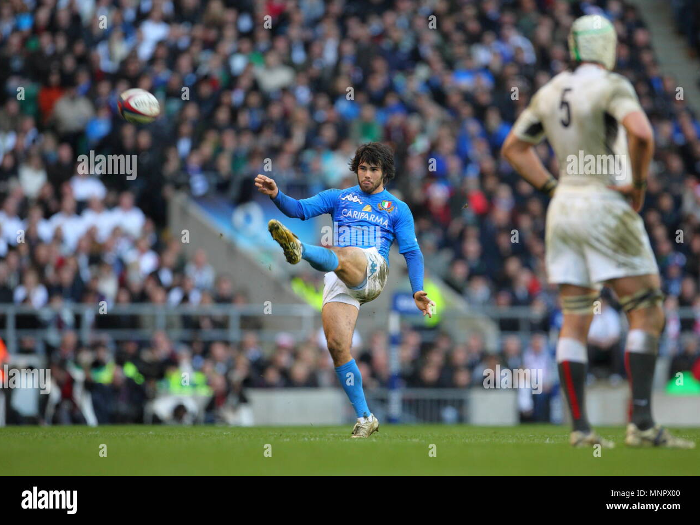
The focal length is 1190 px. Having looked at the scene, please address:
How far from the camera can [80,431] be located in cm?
1212

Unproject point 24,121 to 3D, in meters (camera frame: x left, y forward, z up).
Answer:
(5.79, 21.16, 2.51)

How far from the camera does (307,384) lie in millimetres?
18360

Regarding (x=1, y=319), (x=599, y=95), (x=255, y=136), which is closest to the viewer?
(x=599, y=95)

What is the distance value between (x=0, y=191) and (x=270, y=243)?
15.2ft

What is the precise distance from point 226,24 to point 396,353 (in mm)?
8526

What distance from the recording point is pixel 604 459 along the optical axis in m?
7.91

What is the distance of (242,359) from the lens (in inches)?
706

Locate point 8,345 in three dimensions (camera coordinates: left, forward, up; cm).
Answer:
(516, 1799, -125)

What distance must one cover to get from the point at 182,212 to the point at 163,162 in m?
0.93

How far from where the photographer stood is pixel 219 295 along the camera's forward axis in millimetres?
19392

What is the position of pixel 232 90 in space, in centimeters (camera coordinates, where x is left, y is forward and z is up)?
(222, 2245, 324)

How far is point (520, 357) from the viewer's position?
63.4 feet

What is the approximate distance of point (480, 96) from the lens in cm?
2370

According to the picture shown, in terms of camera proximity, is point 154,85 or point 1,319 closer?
point 1,319

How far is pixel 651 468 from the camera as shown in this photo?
759 centimetres

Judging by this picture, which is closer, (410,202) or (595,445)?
(595,445)

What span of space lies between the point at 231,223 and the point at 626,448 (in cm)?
1302

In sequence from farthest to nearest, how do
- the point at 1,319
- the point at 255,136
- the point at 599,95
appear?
the point at 255,136, the point at 1,319, the point at 599,95

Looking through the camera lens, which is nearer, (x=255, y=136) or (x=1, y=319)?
(x=1, y=319)

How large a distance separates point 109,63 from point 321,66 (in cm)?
409

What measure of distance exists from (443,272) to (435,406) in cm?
303

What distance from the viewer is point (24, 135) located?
68.7 ft
